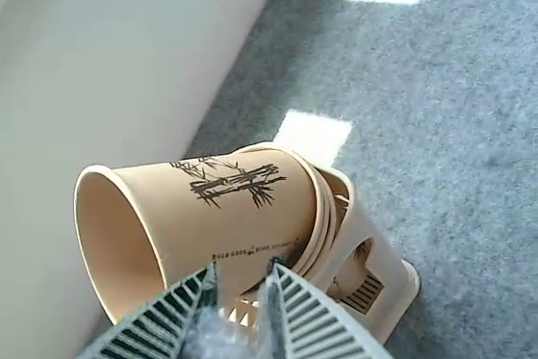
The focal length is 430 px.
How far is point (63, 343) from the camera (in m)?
0.466
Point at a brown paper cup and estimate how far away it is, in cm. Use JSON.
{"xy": [237, 210], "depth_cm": 16.6}
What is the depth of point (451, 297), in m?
0.301
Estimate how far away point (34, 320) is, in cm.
43.4
